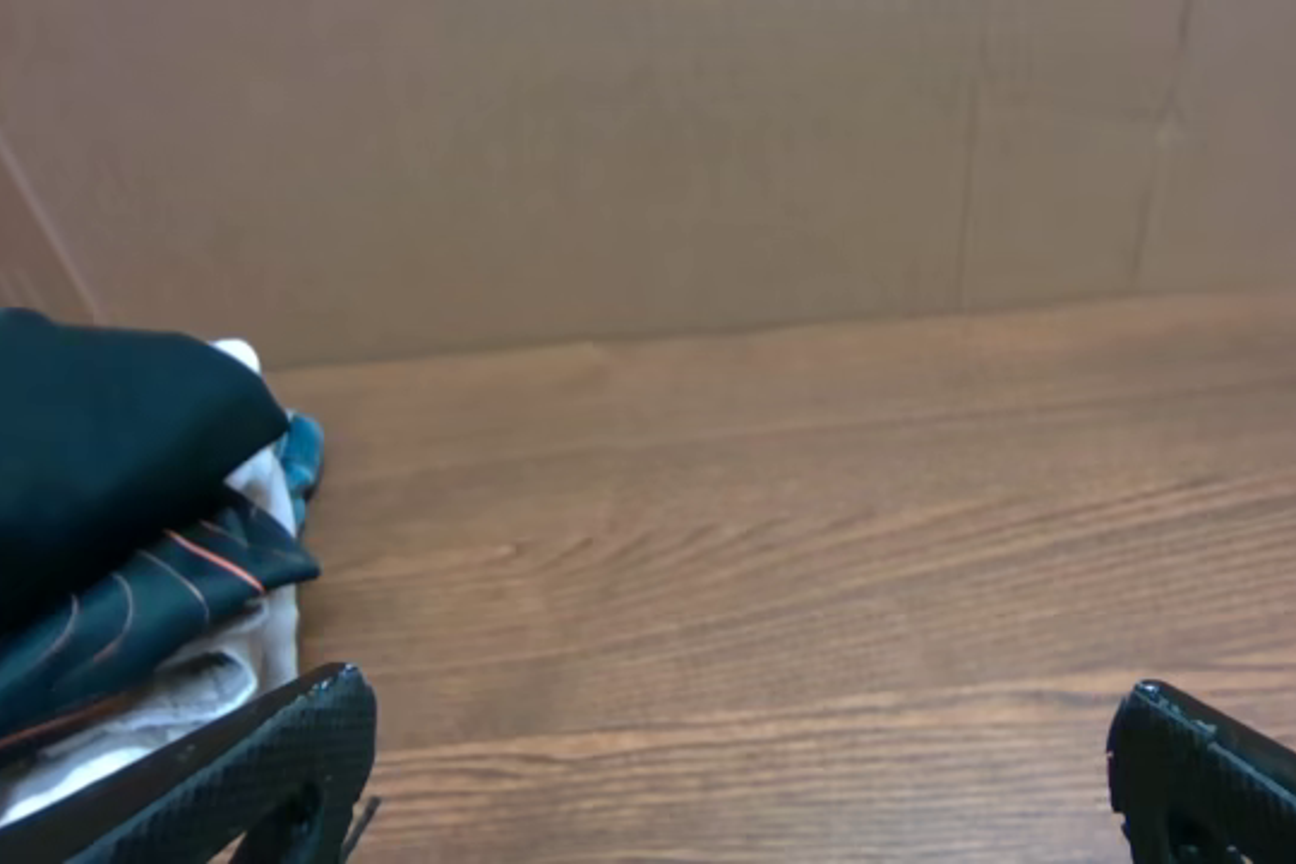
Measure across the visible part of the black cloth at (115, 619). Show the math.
Real size ~ 3.2 cm
Opposite edges: (94, 587), (151, 673)
Apparent size = sqrt((151 - 94)**2 + (673 - 587)**2) = 103 px
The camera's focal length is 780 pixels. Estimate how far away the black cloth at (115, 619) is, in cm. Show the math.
Depth = focal length * real size / apparent size = 780 * 3.2 / 103 = 24.2 cm
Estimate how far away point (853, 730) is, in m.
0.29
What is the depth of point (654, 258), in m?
0.59
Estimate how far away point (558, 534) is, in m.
0.40
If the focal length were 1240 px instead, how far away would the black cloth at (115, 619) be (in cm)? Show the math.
Depth = focal length * real size / apparent size = 1240 * 3.2 / 103 = 38.5 cm
